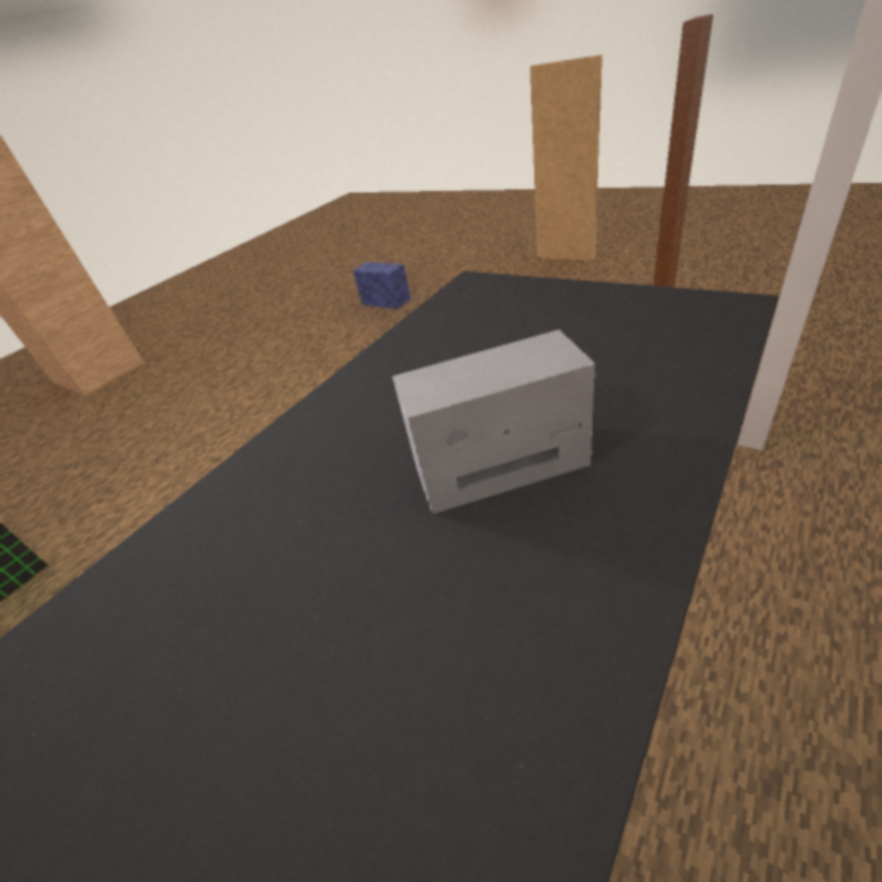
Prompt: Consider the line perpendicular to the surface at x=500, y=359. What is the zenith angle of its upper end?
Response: About 0°.

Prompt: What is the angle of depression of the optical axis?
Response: About 39°.

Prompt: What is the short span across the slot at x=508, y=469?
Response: About 2.0 cm.

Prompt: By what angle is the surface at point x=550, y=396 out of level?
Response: About 90°.

